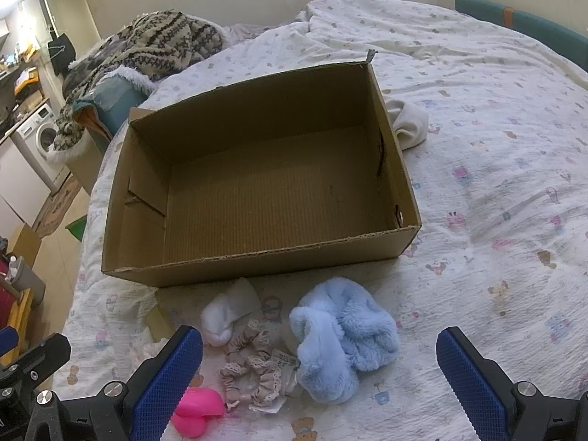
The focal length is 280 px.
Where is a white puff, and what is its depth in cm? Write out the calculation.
Pixel: (218, 323)
Edges: (213, 298), (237, 321)
Size in the image = sqrt((237 - 213)^2 + (321 - 298)^2) = 33 px
Real size ≈ 2.9 cm
Distance = focal length * real size / size in the image = 280 * 2.9 / 33 = 24.6 cm
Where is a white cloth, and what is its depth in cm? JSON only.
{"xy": [408, 122], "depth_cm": 32.8}
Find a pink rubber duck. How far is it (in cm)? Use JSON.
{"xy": [196, 408], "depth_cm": 18.0}
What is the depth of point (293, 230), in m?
0.303
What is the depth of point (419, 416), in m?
0.163
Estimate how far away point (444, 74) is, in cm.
55.9
